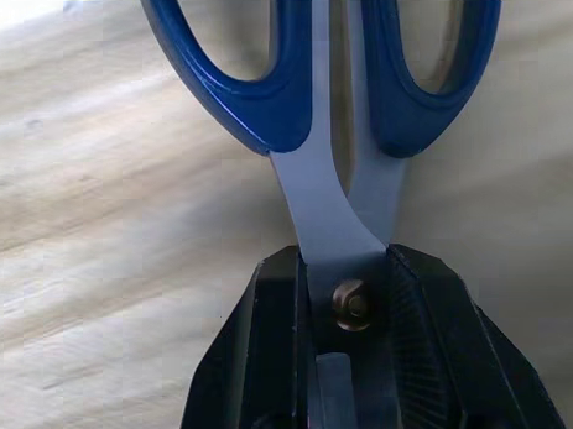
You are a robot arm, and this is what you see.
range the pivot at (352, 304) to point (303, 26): 53mm
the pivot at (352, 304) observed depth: 90mm
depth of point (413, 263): 83mm
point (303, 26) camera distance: 92mm
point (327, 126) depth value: 93mm
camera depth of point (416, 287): 75mm
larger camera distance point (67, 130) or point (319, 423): point (67, 130)
